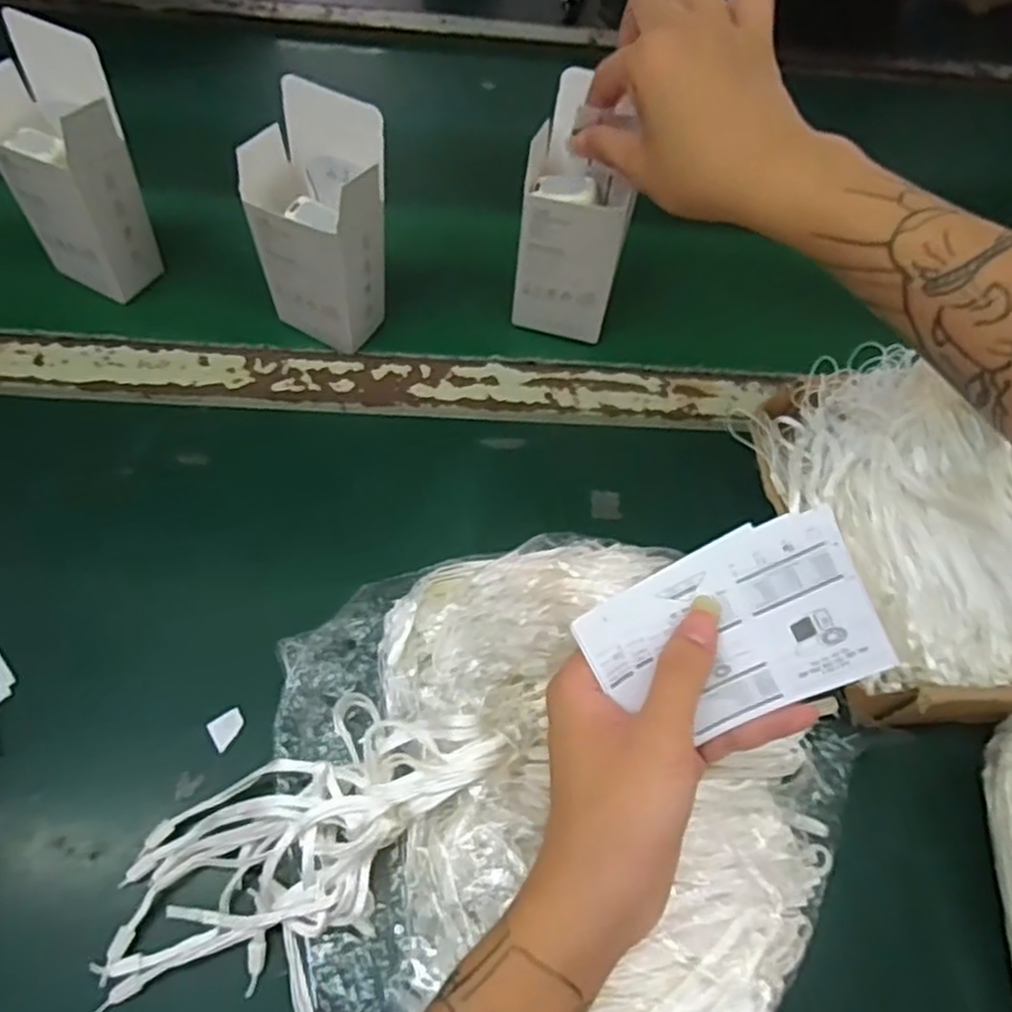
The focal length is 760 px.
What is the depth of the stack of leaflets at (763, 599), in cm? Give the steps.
Edges: (603, 693), (859, 577)
Real size ≈ 11.9 cm
Size in the image = √((859 - 603)² + (693 - 577)²) = 281 px
Depth = focal length · real size / size in the image = 760 · 11.9 / 281 = 32.2 cm
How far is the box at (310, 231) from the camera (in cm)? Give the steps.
Edges: (310, 81), (310, 337)
Real size ≈ 15.3 cm
Size in the image = 337 - 81 = 256 px
Depth = focal length · real size / size in the image = 760 · 15.3 / 256 = 45.4 cm
